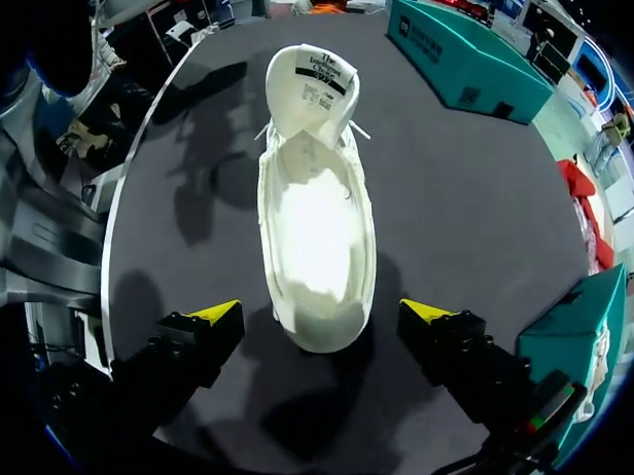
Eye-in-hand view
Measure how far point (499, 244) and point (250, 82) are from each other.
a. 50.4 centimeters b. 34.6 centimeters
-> a. 50.4 centimeters
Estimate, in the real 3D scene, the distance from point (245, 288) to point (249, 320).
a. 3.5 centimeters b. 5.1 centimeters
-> a. 3.5 centimeters
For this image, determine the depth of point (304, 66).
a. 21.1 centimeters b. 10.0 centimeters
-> b. 10.0 centimeters
